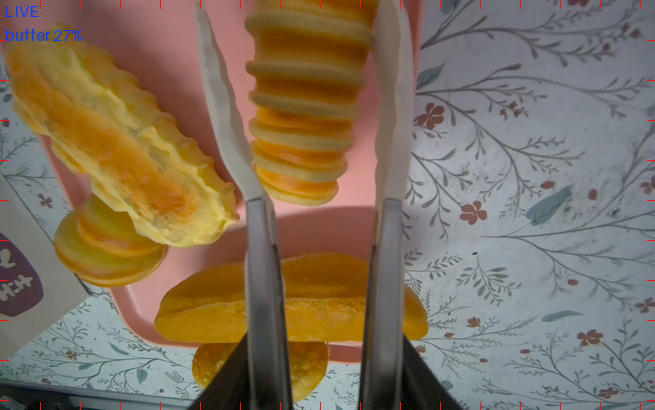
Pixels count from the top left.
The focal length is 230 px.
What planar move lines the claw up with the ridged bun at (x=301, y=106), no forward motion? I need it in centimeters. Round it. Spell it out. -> left: one centimetre, up: seven centimetres
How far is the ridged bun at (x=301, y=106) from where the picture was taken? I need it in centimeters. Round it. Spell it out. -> eleven centimetres
